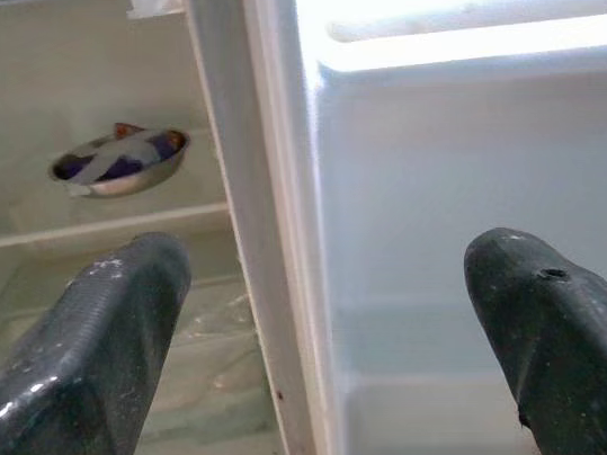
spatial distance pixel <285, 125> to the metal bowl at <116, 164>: 379 mm
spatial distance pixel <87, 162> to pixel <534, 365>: 568 mm
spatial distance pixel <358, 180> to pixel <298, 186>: 31 mm
